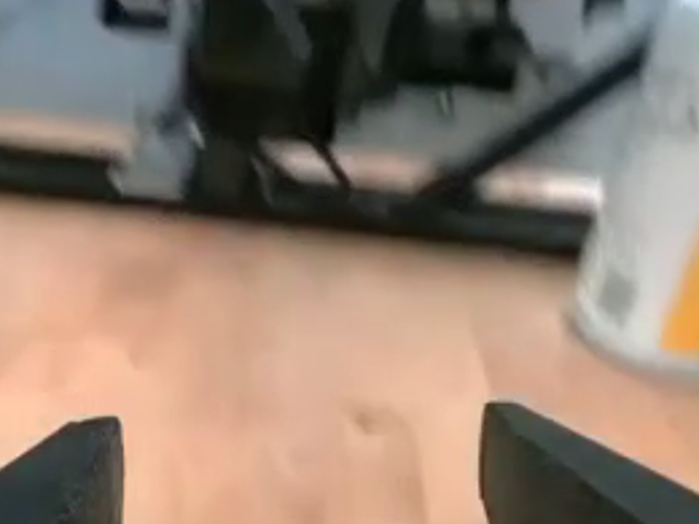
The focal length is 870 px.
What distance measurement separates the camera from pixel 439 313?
0.575 metres

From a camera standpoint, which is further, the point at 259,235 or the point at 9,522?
the point at 259,235

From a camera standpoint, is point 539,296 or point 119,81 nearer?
point 539,296

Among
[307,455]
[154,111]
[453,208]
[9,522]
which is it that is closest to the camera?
[9,522]

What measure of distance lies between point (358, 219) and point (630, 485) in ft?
1.863

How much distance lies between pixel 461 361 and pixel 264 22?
0.841 feet

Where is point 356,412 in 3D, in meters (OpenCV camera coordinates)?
(0.002, 0.079, 0.464)

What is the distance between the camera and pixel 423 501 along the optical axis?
1.346ft

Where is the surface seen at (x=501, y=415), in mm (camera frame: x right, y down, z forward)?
(17, 18, 106)

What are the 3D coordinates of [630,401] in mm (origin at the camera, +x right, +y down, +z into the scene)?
(155, 79, 517)

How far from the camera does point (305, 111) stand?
0.643m

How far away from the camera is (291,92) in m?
0.634

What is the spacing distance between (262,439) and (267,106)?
0.289 metres

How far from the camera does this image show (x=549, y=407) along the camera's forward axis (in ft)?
1.632

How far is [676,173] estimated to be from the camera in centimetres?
50.3

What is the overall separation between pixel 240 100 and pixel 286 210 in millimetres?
87

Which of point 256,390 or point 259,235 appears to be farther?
point 259,235

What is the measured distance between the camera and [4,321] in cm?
48.4

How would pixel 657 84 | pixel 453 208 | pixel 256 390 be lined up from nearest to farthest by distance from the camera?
pixel 256 390, pixel 657 84, pixel 453 208

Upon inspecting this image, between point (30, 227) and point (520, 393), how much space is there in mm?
345

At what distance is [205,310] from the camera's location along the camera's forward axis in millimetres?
533

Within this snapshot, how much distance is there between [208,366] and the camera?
0.480 m

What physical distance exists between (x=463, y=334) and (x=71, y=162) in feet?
1.103
